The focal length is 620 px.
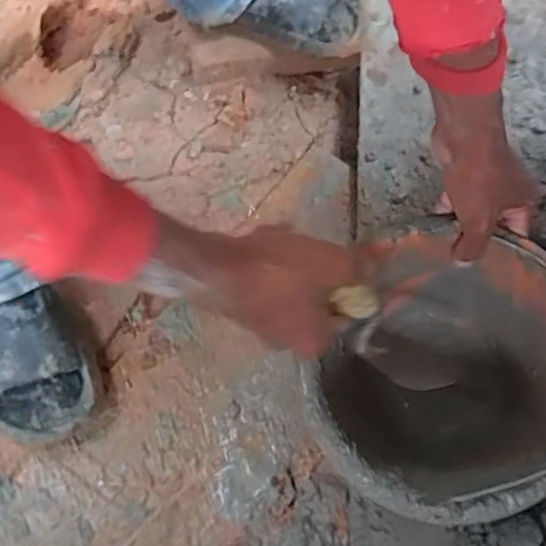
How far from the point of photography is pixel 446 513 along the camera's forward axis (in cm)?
49.3

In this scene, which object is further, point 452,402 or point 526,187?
point 452,402

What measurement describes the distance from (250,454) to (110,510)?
152 mm

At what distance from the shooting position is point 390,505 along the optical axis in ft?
1.66

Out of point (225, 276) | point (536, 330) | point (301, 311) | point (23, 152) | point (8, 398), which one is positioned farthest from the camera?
point (8, 398)

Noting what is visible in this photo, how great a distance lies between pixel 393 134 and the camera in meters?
0.85

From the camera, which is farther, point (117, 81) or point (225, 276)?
point (117, 81)

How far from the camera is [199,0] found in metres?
0.84

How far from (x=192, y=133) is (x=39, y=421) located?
46.2 centimetres

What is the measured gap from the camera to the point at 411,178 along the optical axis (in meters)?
0.82

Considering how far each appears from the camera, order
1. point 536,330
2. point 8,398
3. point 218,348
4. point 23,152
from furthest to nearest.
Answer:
point 218,348, point 8,398, point 536,330, point 23,152

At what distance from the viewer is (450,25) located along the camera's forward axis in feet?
1.19

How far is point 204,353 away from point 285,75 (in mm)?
461

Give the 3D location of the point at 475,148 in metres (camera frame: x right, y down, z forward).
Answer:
(0.156, -0.096, 0.462)

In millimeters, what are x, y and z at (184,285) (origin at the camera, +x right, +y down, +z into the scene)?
(-48, 6, 344)

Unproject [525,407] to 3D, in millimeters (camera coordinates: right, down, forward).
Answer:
(264, 141, 633)

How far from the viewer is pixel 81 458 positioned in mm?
684

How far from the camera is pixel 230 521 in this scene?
0.66 meters

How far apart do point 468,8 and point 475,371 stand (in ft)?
1.38

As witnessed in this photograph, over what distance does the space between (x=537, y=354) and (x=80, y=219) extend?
46.1 centimetres

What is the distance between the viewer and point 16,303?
2.190 feet

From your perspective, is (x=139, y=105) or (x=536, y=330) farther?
(x=139, y=105)

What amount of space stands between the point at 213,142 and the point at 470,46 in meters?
0.57
